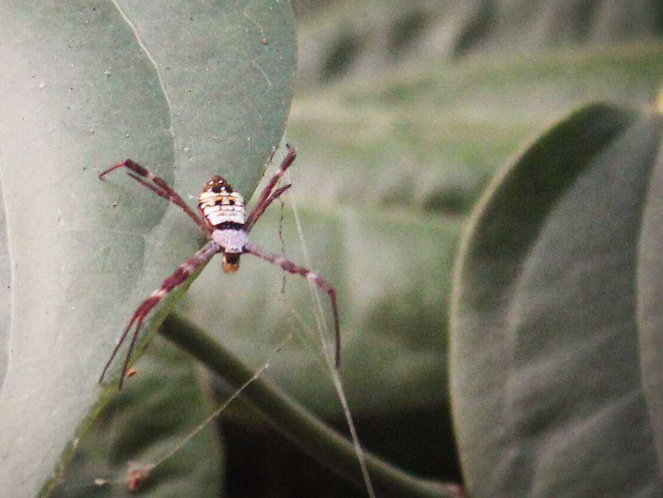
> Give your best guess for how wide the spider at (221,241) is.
1.2 inches
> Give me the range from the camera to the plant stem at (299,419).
5.7 inches
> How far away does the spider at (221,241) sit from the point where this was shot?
6.2 inches
